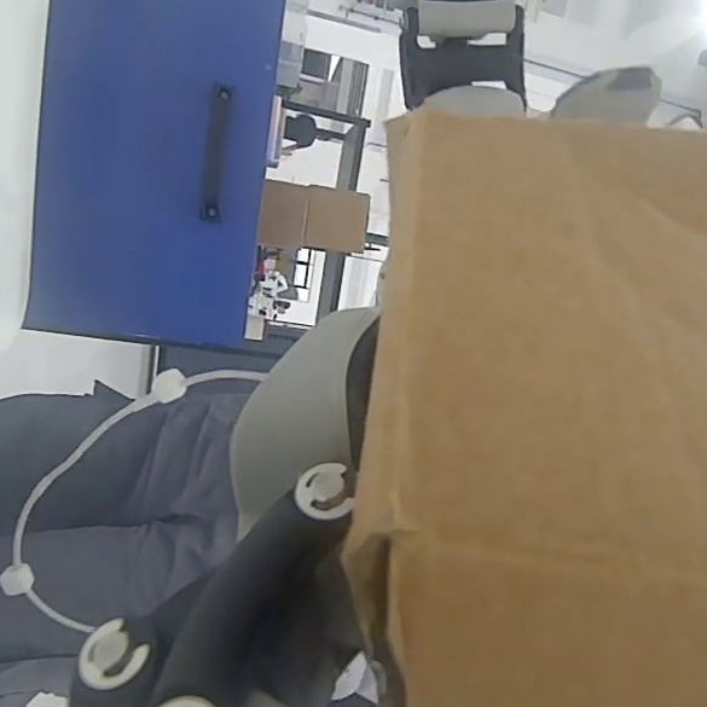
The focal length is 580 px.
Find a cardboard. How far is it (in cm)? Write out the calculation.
Position in the image: (322, 218)
Edge pixels: (310, 246), (318, 185)
Size in pixels = √((318 − 310)² + (246 − 185)²) = 62 px
Real size ≈ 8.0 cm
Depth = focal length × real size ÷ size in pixels = 580 × 8.0 ÷ 62 = 74.8 cm
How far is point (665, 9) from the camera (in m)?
5.160
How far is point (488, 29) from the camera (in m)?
0.215
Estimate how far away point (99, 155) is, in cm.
55.6
